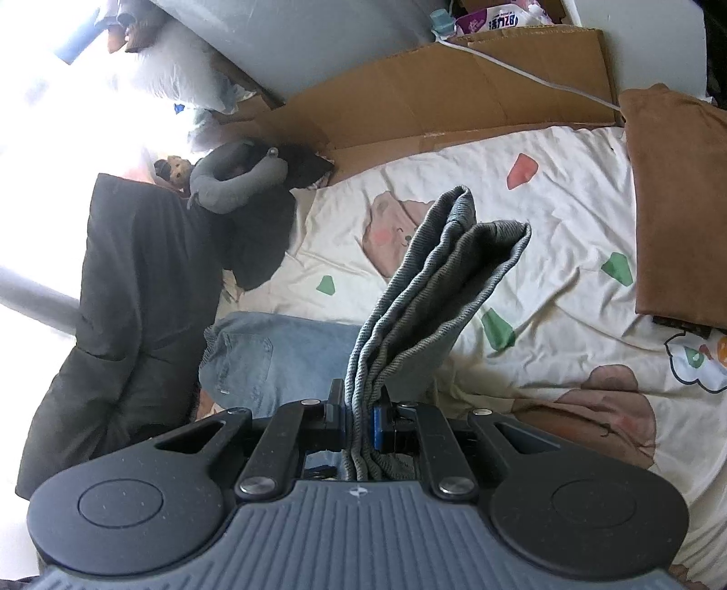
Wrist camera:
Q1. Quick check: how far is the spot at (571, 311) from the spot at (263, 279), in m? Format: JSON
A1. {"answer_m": 0.681}

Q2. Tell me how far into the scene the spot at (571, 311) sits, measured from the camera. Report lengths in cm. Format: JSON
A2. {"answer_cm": 40.5}

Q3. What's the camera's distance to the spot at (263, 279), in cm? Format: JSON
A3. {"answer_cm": 81.9}

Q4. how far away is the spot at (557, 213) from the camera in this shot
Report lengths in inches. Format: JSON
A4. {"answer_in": 18.2}

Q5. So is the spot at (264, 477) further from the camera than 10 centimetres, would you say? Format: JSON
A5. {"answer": false}

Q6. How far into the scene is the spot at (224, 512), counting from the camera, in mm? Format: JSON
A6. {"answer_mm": 47}

